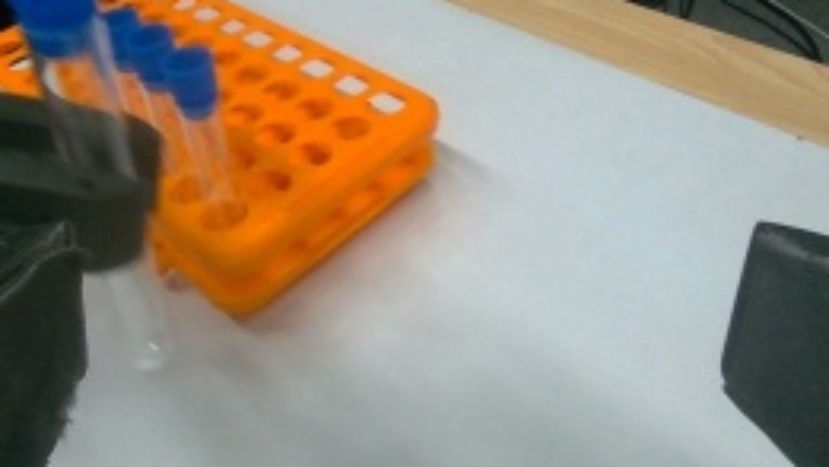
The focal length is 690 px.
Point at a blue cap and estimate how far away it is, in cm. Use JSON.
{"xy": [192, 74], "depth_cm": 21.0}
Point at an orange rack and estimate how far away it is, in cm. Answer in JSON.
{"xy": [331, 125], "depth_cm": 29.4}
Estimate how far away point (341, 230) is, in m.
0.293
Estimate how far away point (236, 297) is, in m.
0.270
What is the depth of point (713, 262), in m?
0.278
